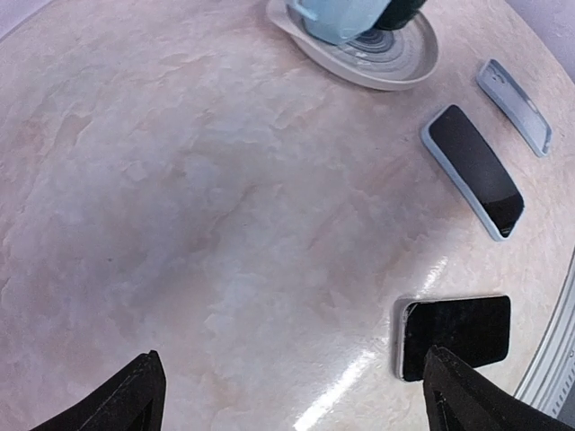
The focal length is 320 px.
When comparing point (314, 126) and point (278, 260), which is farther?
point (314, 126)

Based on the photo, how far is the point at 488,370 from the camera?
0.26 metres

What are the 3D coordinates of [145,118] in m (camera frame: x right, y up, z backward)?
(-0.119, 0.081, -0.238)

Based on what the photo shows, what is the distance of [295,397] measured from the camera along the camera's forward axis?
0.21 meters

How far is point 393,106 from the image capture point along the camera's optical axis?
0.29 m

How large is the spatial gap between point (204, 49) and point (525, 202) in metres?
0.40

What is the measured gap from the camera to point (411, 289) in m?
0.26

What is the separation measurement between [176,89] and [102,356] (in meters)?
0.23

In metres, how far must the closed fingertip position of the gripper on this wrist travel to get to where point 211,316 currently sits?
0.14

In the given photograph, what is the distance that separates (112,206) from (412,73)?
0.32 m

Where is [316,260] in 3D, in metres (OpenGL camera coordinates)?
(0.022, -0.034, -0.242)

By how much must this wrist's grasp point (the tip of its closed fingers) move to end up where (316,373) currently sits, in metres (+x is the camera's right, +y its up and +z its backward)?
(0.020, -0.070, -0.128)

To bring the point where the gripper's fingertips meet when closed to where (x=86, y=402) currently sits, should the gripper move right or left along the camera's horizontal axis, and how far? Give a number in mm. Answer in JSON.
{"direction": "left", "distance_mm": 53}

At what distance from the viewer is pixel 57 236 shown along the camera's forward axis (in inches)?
7.95

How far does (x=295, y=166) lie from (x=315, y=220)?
0.154 feet

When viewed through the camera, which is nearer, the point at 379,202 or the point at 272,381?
the point at 272,381

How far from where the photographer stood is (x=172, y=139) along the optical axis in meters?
0.24

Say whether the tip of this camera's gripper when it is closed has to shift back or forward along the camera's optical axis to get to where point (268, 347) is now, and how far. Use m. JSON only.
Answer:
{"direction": "forward", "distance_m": 0.126}

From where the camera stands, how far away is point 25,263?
191 mm

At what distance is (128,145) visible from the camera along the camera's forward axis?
0.23 m

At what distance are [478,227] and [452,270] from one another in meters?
0.06

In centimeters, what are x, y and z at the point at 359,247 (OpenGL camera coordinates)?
(5.8, -2.5, -25.2)

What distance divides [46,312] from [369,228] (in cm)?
27.2

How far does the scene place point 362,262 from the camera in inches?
9.85

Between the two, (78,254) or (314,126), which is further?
(314,126)
